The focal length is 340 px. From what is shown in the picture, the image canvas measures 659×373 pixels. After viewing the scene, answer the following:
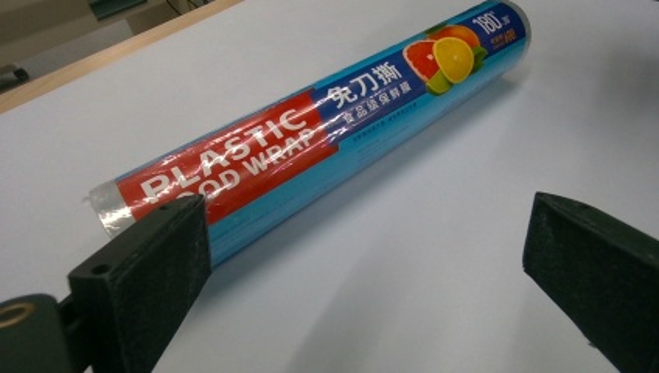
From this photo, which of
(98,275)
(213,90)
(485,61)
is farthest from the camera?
(213,90)

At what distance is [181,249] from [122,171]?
0.197m

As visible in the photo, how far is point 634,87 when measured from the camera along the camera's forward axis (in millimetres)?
265

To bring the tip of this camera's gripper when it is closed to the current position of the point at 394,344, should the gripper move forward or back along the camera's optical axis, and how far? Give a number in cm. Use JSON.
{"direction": "forward", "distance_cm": 3.7}

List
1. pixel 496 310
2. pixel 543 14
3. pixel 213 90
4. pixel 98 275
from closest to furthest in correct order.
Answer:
pixel 98 275
pixel 496 310
pixel 213 90
pixel 543 14

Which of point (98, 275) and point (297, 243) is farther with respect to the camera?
point (297, 243)

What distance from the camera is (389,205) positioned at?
202 mm

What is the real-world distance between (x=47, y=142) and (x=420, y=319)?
1.004ft

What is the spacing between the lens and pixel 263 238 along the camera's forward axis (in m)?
0.193

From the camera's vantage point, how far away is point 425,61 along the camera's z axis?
0.676 feet

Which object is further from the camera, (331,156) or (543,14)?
(543,14)

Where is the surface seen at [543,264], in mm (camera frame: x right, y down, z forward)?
(56, 21, 88)

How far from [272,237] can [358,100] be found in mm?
90

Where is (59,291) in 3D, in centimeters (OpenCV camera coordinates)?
(-14.3, 5.6, 17.8)

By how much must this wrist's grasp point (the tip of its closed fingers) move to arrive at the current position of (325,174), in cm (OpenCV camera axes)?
(-1.2, -1.4, 6.6)

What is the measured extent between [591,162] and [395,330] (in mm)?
171

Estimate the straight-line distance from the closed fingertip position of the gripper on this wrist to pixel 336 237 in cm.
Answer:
7.9

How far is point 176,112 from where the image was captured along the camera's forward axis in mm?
282

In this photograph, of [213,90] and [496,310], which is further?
[213,90]

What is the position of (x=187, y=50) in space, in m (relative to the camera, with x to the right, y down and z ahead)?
(-0.154, -0.147, 0.363)

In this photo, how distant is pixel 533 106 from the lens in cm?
25.7

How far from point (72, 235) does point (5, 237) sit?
0.043 meters

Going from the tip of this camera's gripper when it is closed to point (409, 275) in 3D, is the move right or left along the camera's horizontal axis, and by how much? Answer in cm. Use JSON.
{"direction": "right", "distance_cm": 3.1}

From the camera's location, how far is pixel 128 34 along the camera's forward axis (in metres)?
1.804

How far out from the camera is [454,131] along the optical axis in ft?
0.798

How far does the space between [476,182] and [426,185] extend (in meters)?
0.031

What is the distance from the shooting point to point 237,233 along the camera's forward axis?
0.163 m
